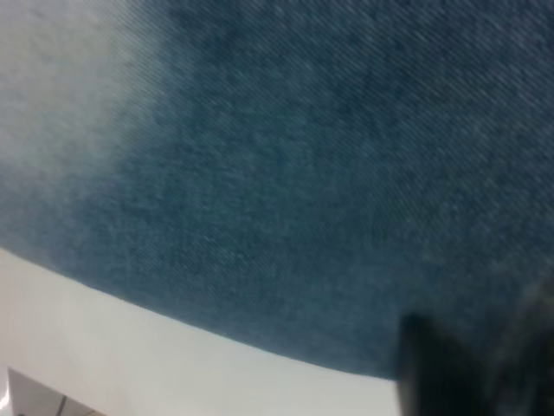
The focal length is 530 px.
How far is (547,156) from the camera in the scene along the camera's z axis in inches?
4.61

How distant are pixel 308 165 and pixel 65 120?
0.072 metres

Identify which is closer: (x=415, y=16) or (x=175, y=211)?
(x=415, y=16)

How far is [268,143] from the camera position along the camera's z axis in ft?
0.454

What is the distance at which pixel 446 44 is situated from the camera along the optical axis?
0.113 meters

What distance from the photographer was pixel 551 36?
10.5 cm

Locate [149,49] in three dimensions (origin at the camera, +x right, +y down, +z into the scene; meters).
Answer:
(-0.031, -0.041, 0.132)

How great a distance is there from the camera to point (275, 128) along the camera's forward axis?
0.445 ft

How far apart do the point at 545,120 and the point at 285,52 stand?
0.059 m

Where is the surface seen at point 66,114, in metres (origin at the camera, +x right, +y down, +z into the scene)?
(-0.059, -0.028, 0.151)

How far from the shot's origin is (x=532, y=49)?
108 millimetres

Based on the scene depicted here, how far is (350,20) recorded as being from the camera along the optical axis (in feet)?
0.383

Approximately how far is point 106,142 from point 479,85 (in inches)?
3.91

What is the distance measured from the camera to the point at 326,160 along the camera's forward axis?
5.36 inches

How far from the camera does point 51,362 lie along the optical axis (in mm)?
256

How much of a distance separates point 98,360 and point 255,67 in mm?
171

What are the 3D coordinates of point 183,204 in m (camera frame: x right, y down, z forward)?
(-0.027, -0.002, 0.156)

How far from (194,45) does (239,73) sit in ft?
0.041

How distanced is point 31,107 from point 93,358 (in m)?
0.132

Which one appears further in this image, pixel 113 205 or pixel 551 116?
pixel 113 205
